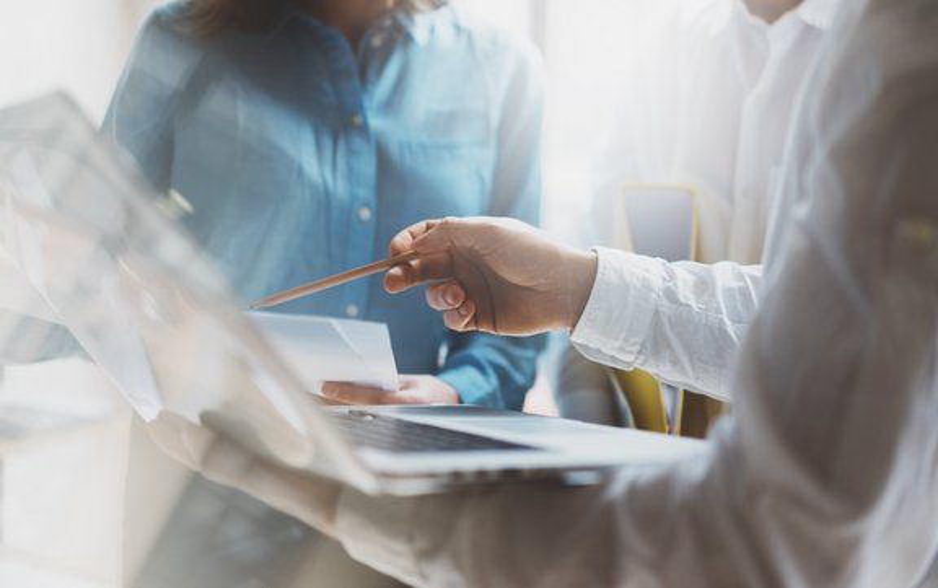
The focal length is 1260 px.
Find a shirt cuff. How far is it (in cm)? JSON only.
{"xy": [619, 308], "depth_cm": 98.7}
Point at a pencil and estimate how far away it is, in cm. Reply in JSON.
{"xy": [334, 280], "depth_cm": 101.3}
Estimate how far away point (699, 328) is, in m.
0.97
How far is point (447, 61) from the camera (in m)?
1.37
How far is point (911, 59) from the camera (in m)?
0.63
